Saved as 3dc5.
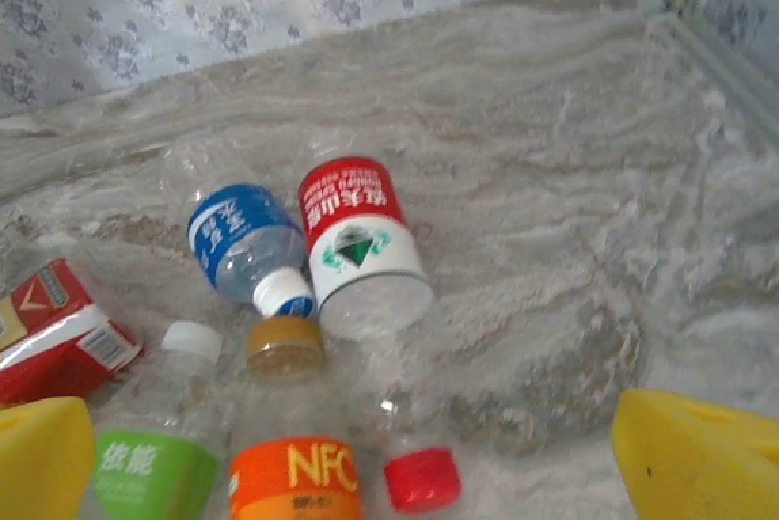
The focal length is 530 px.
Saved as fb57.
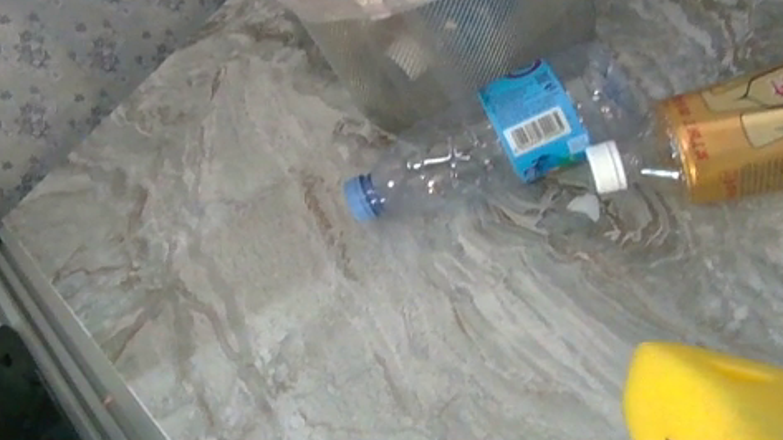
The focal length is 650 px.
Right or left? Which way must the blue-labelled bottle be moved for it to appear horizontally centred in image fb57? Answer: Left.
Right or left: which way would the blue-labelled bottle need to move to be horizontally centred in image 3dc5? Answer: Right.
